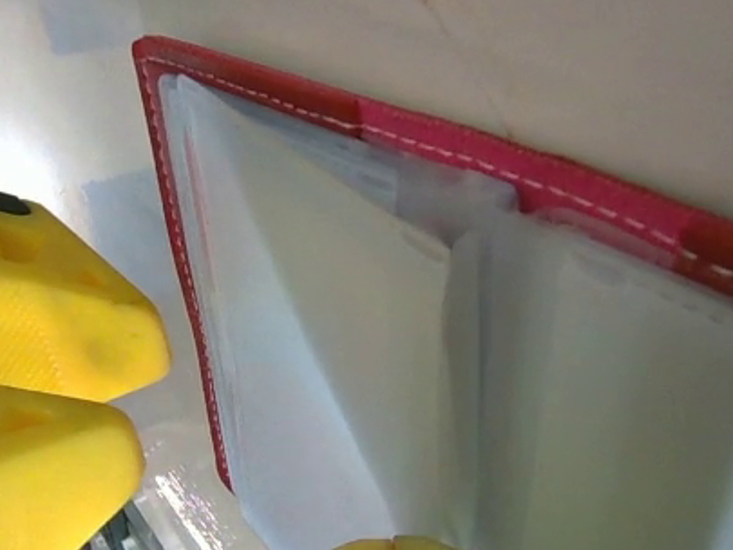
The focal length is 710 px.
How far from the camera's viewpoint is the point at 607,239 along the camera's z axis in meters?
0.064

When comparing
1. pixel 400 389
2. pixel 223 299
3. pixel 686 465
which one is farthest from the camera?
pixel 223 299

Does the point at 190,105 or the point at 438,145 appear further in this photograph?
the point at 190,105

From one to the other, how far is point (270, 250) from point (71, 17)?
98 millimetres

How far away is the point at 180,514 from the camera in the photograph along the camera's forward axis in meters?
0.254

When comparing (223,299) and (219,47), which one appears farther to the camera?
(223,299)

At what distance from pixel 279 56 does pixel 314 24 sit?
1.0 cm

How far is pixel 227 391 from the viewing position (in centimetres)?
15.1

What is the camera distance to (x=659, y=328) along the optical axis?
0.061m

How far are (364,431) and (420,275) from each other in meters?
0.034

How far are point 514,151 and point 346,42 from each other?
2.9cm

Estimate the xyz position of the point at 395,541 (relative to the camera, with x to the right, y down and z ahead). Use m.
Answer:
(0.004, 0.033, 0.085)

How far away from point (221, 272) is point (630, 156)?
86 mm

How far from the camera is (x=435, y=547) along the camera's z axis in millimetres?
83

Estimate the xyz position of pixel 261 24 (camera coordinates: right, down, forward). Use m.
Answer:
(-0.015, -0.035, 0.101)

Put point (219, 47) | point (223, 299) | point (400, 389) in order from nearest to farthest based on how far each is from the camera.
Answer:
1. point (400, 389)
2. point (219, 47)
3. point (223, 299)

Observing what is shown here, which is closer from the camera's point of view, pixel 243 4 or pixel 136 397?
pixel 243 4

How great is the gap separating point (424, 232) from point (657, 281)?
2.6 cm

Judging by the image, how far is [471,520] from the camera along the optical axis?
0.297 ft

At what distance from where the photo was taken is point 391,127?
0.268 ft

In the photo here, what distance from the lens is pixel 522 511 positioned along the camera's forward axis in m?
0.082

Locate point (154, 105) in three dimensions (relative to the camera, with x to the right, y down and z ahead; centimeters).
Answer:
(-3.8, -3.0, 13.0)

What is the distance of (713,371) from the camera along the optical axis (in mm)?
58
